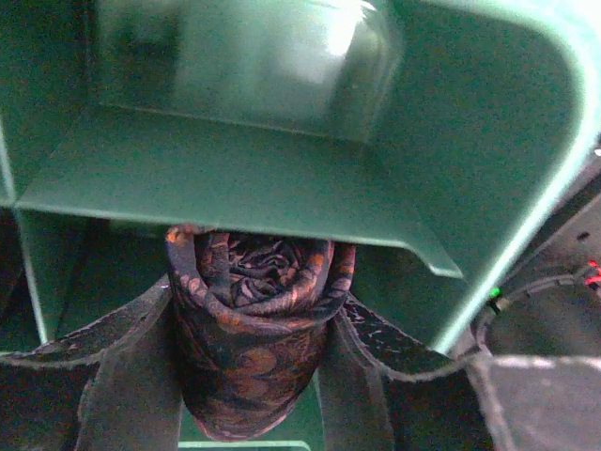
A string stretched from the spot at 344,31 to the spot at 561,62 would measure 85 mm.
The camera sees the spot at 238,60 at a depth of 144 mm.
The z-distance from the camera to the spot at 220,190 is 116 mm.
